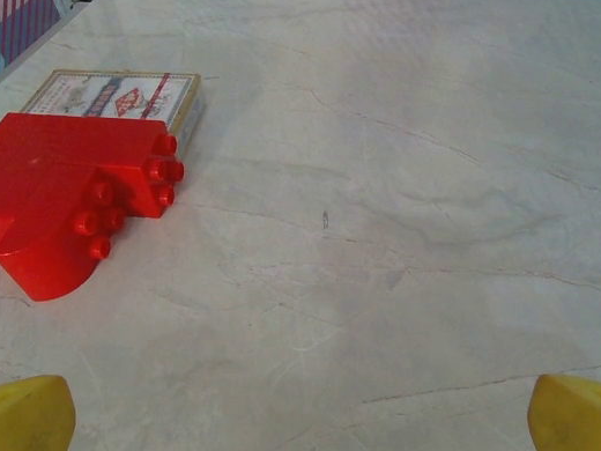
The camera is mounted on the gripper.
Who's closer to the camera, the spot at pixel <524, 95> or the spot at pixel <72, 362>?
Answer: spot at pixel <72, 362>
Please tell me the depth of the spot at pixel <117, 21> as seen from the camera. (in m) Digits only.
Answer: 0.336
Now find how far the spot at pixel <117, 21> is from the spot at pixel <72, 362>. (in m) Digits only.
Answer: 0.272
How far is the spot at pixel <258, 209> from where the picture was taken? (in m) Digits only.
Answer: 0.209
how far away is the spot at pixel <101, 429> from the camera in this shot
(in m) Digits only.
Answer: 0.147
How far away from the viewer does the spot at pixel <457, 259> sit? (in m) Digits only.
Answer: 0.188
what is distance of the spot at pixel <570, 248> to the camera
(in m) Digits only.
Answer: 0.191
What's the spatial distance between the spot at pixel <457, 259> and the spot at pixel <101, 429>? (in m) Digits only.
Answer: 0.147
